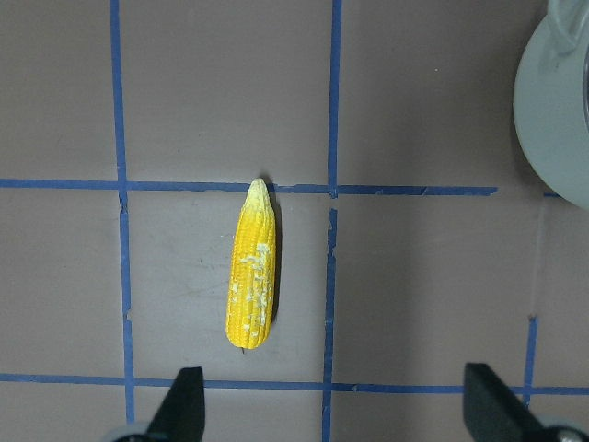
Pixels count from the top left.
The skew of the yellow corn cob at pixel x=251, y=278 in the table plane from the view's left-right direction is 86°.
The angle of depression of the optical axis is 82°.
